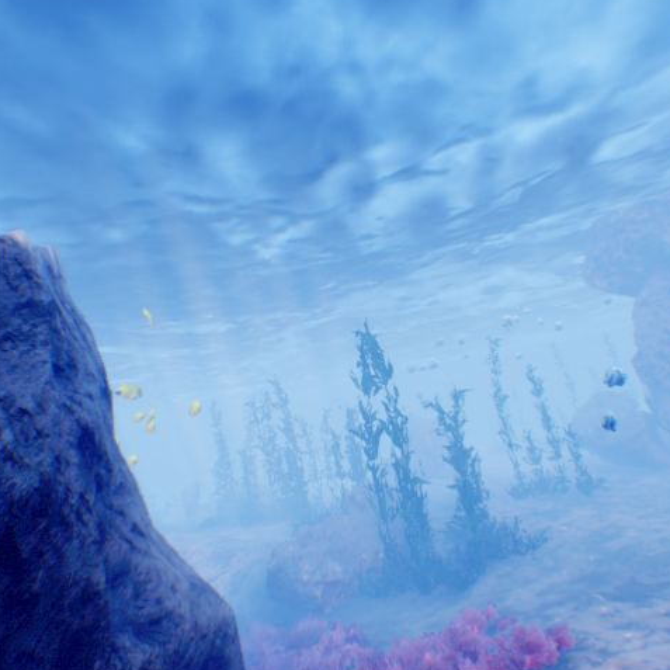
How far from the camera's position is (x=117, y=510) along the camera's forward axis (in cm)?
526

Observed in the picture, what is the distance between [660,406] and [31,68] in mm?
25148

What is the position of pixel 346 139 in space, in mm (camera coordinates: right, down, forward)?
(376, -5998, 14098)

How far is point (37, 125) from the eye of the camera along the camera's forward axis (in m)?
11.7

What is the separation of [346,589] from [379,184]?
14.5m

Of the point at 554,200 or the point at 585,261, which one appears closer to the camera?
the point at 554,200

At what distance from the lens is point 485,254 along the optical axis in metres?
26.1

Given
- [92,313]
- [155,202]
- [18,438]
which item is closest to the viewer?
[18,438]

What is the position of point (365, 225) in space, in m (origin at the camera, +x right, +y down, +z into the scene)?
(1.40, -4.78, 19.90)

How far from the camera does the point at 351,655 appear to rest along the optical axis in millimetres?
10173

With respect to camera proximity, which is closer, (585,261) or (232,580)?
(232,580)

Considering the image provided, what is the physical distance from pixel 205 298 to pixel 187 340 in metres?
8.56

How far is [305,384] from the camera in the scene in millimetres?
65687

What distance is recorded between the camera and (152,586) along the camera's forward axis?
4903mm

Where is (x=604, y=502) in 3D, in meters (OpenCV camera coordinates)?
(9.67, 6.00, 15.50)

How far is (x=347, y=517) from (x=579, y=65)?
17193 millimetres

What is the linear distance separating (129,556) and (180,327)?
2580 centimetres

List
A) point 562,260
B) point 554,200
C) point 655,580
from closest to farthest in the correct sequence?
point 655,580, point 554,200, point 562,260

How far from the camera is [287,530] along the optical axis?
22202mm

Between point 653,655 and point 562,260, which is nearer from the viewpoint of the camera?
point 653,655

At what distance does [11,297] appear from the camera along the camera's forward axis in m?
4.25

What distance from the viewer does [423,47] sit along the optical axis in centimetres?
1120

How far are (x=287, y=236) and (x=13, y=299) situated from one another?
15945 millimetres
